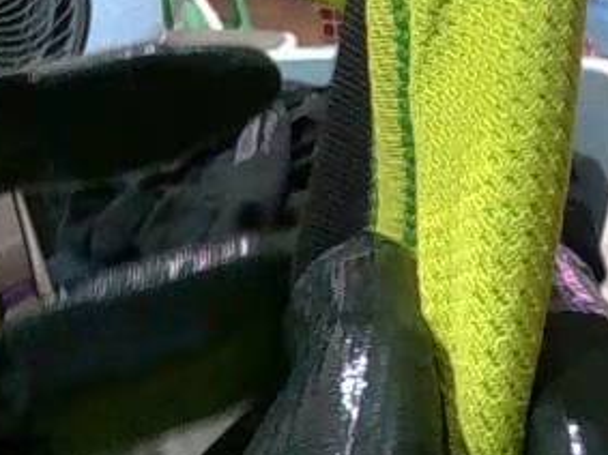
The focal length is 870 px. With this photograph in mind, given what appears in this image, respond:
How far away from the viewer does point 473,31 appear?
2.90 inches

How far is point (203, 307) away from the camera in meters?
0.128

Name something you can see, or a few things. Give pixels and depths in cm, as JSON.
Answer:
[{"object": "green fabric", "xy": [480, 33], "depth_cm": 7.3}]

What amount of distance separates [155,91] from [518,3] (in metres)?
0.133

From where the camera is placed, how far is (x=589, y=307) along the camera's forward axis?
76 mm

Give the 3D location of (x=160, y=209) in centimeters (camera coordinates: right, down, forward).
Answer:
(-9.6, -1.2, 59.4)

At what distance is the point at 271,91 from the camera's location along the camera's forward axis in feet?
0.665

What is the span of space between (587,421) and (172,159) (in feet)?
0.508

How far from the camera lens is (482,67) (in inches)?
2.86

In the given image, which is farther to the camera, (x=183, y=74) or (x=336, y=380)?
(x=183, y=74)

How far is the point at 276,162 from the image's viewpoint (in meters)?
0.611

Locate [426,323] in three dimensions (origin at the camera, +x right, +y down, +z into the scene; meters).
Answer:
(0.011, 0.008, 0.074)

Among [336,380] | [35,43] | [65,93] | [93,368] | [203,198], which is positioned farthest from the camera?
[35,43]

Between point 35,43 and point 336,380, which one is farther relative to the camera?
point 35,43

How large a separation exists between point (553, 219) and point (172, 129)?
0.142 metres

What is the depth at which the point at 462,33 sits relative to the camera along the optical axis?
75 mm

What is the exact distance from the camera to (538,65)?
6.9cm

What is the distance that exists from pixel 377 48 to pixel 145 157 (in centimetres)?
12.1
